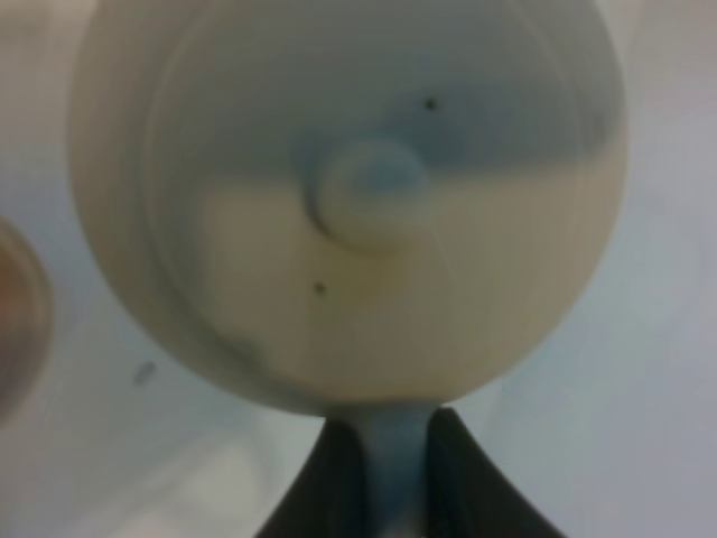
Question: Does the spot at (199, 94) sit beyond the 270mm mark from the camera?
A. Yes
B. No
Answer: B. No

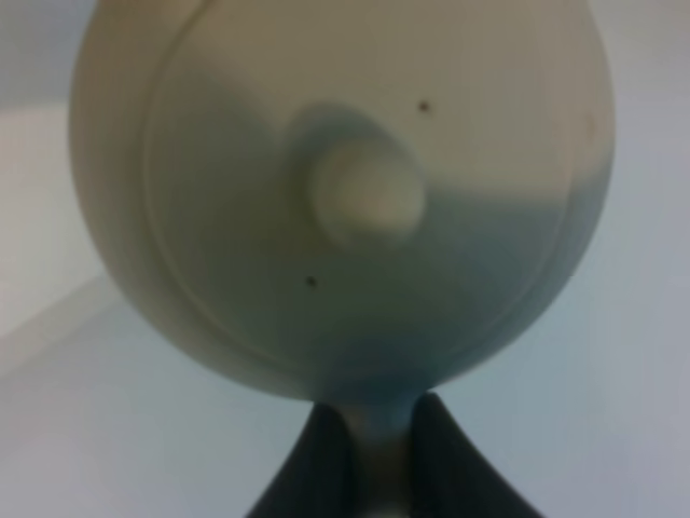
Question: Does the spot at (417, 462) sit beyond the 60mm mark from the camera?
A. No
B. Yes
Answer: B. Yes

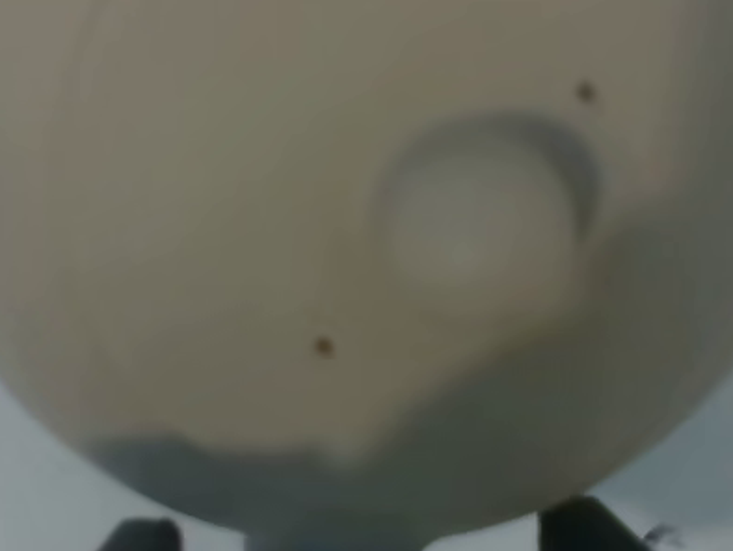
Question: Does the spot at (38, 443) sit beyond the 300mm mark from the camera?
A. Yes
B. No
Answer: B. No

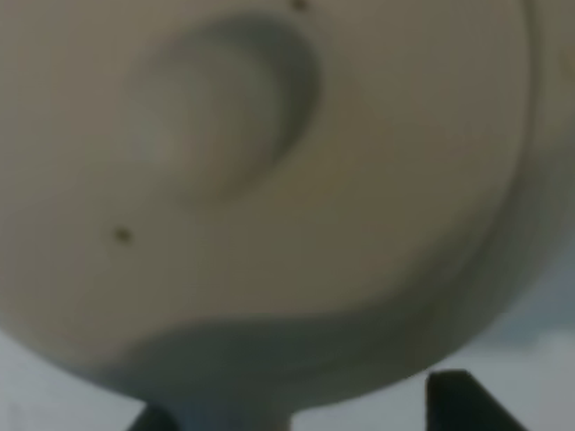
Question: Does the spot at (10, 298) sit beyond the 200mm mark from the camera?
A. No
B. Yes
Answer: A. No

